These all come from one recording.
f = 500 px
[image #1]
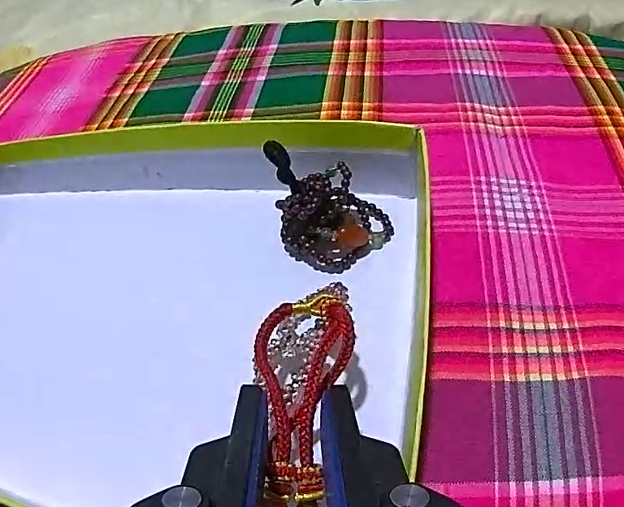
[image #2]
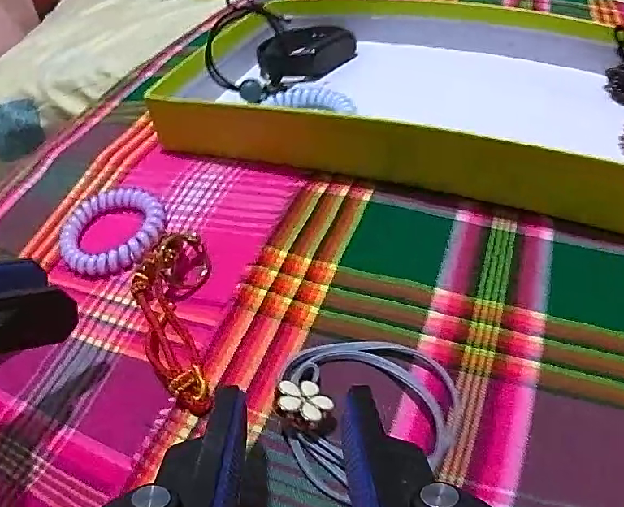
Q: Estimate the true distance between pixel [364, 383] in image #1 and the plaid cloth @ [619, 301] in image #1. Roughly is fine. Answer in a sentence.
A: Measured point to point, pixel [364, 383] in image #1 and the plaid cloth @ [619, 301] in image #1 are 97mm apart.
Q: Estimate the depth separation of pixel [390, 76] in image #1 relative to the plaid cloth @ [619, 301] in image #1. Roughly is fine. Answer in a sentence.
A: With the plaid cloth @ [619, 301] in image #1 set to zero depth, pixel [390, 76] in image #1 sits at 109mm.
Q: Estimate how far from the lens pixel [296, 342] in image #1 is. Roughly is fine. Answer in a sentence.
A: Pixel [296, 342] in image #1 sits 144mm from the camera.
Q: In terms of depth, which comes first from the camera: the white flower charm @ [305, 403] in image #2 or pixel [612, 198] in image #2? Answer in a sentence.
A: When the white flower charm @ [305, 403] in image #2 and pixel [612, 198] in image #2 are compared by distance to the camera, the closer is the white flower charm @ [305, 403] in image #2.
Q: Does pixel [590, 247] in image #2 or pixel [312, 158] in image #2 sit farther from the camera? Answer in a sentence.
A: Of pixel [590, 247] in image #2 and pixel [312, 158] in image #2, the one farther from the camera is pixel [312, 158] in image #2.
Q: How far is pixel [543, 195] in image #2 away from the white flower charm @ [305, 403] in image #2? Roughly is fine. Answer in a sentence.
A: A straight line from pixel [543, 195] in image #2 to the white flower charm @ [305, 403] in image #2 would be 118mm long.
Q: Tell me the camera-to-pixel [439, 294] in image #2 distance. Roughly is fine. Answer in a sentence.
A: The camera is separated from pixel [439, 294] in image #2 by 167mm.
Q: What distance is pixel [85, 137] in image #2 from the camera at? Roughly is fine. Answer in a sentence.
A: Pixel [85, 137] in image #2 has a depth from the camera of 285mm.
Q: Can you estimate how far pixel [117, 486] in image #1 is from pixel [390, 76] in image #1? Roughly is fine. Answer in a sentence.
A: The vector from pixel [390, 76] in image #1 to pixel [117, 486] in image #1 has a length of 236mm.
